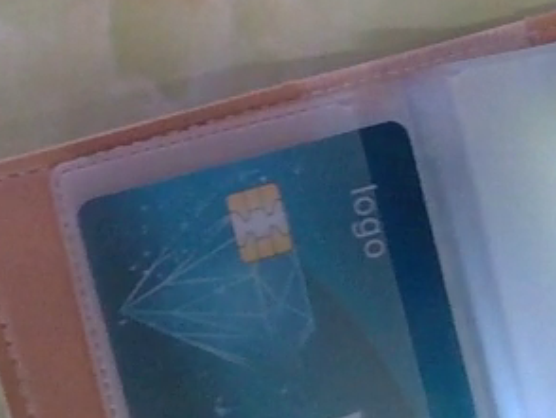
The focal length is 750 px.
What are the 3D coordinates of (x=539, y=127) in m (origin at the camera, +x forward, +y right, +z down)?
(0.130, 0.044, -0.014)

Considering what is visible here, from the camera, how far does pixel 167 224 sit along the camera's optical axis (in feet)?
0.387

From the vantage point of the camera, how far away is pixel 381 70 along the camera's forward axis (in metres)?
0.130

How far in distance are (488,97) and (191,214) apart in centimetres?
5.5

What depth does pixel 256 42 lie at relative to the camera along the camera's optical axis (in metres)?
0.126

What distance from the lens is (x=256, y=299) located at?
120 millimetres

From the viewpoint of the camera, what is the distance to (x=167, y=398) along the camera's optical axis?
0.391 feet

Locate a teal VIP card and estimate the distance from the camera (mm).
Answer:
(309,371), 122 mm

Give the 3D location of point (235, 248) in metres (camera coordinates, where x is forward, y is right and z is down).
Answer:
(0.119, -0.007, 0.006)

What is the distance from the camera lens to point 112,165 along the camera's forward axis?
4.77 inches

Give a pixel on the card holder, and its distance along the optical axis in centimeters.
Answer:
(16, 352), 12.1 centimeters

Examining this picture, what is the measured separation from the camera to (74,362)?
12.2 cm

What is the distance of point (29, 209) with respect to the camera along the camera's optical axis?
120 mm

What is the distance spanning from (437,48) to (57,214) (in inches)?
2.82

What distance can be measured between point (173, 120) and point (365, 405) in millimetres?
57

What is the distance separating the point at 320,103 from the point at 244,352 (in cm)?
4.3
